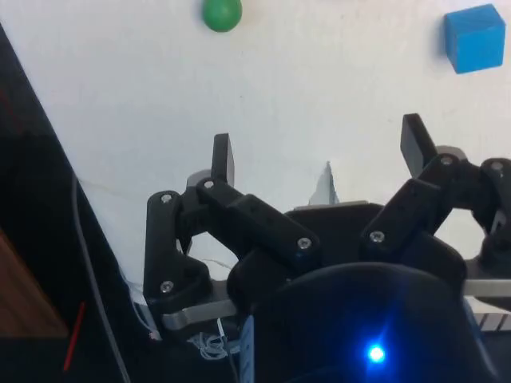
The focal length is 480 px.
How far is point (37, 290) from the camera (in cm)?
101.9
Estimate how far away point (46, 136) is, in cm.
158.5
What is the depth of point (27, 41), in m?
0.572
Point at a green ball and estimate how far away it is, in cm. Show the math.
Position in the image: (220, 13)
Opposite edges: (201, 16), (241, 16)
Span in pixels = 241 - 201 = 40 px
Actual span ≈ 4.2 cm
Depth = focal length × actual span / span in pixels = 480 × 4.2 / 40 = 50.4 cm
